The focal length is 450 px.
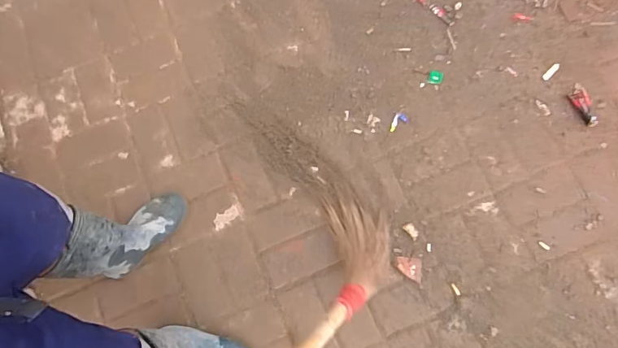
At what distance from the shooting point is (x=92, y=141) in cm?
128.9

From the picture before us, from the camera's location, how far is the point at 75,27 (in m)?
1.415

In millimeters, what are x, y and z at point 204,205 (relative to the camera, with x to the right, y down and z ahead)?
(-286, 86, 1235)

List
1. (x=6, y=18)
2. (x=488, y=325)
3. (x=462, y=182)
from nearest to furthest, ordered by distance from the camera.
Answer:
(x=488, y=325), (x=462, y=182), (x=6, y=18)

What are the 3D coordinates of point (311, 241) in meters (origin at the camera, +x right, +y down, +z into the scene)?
(0.005, 0.176, 1.183)

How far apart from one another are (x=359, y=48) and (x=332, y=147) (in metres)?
0.333

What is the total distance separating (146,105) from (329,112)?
1.754 feet

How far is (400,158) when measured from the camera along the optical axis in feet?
4.120

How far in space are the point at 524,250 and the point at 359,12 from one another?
2.746ft

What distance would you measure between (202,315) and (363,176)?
1.821ft

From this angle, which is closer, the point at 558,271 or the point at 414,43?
the point at 558,271

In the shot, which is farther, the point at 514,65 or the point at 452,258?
the point at 514,65

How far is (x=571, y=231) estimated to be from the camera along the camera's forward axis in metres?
1.201

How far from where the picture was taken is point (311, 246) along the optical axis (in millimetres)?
1177

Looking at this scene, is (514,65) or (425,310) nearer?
(425,310)

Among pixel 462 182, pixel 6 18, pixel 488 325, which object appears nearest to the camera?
pixel 488 325

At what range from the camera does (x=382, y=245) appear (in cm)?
110.3

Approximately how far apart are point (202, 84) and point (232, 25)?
0.217 metres

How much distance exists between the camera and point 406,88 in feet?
4.297

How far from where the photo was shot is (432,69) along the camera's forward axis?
1.333m

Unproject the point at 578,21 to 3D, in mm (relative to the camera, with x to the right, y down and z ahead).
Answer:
(833, -471, 1393)

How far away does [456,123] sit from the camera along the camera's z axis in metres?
1.289

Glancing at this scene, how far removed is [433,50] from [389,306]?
0.755 meters
